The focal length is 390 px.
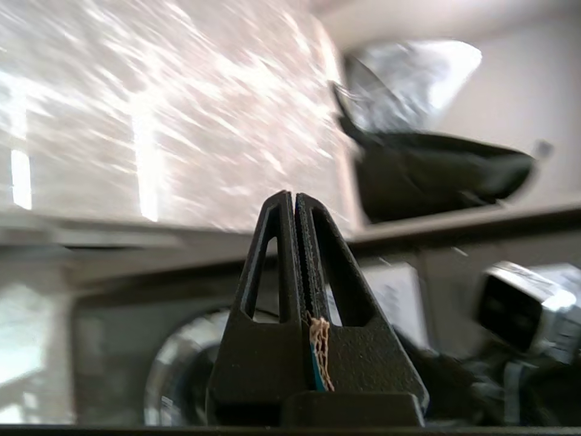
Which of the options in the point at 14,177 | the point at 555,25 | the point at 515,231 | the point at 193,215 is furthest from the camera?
the point at 555,25

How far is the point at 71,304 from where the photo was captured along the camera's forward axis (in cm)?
112.2

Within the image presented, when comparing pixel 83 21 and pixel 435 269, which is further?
pixel 435 269

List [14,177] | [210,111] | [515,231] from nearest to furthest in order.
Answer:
[14,177] → [210,111] → [515,231]

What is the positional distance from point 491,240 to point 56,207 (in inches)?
23.51

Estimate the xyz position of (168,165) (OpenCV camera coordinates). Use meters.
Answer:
(-0.109, -0.047, 0.349)

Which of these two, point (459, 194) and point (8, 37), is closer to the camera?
point (8, 37)

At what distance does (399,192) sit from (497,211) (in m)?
0.179

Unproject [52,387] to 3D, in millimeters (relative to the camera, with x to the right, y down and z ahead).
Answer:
(-675, 483, 1073)

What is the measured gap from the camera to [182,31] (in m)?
0.404

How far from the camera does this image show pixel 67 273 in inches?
43.51

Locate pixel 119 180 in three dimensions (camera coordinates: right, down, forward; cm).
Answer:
(-12.7, -2.8, 28.7)

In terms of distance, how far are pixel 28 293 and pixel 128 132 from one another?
987 mm

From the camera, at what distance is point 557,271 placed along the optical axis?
58.4cm

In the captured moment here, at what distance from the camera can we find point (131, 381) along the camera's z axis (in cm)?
99.1

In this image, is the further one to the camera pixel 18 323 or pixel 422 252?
pixel 18 323

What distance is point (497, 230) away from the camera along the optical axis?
0.625m

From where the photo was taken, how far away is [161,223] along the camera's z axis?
0.328 meters

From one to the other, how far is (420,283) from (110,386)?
2.778ft

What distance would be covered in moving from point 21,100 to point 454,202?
25.73 inches

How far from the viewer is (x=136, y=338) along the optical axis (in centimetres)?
99.8

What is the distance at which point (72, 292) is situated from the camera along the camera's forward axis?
1120 mm

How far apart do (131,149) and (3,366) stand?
1.001 metres
